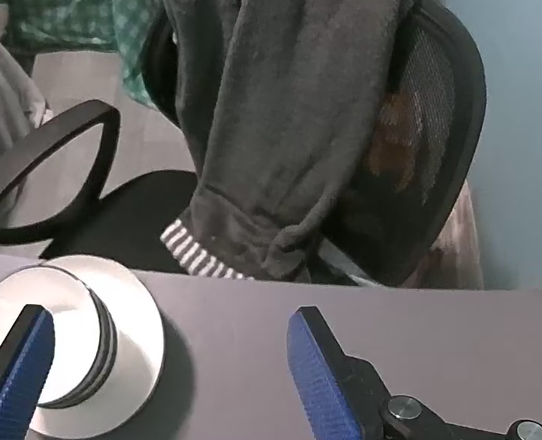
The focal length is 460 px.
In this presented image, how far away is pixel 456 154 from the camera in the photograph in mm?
409

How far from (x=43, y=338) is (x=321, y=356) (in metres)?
0.07

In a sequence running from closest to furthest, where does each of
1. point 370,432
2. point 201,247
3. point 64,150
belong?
point 370,432
point 201,247
point 64,150

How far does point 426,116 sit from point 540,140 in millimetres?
302

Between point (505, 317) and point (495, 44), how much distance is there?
496mm

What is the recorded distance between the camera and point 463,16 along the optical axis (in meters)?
0.82

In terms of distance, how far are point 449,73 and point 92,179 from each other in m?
0.57

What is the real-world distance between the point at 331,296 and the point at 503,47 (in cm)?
54.8

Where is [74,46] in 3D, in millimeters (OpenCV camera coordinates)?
(-689, -632, 1478)

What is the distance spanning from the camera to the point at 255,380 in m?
0.42

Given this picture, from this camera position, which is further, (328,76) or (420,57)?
(328,76)

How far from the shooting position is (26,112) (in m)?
1.30

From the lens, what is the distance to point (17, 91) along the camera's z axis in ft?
4.02

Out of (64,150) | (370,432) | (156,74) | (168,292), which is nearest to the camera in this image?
(370,432)

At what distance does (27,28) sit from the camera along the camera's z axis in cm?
138.1

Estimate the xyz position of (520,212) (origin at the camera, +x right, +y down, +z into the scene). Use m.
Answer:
(0.405, -0.008, 0.667)

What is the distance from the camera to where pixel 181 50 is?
20.95 inches

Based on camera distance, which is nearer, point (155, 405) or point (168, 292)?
point (155, 405)

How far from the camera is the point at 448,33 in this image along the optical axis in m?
0.38

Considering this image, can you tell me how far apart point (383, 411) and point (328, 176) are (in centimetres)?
47.3

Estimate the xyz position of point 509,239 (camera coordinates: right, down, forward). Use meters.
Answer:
(0.402, 0.035, 0.701)

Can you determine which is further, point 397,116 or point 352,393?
point 397,116

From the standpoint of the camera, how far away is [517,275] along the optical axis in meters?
0.67
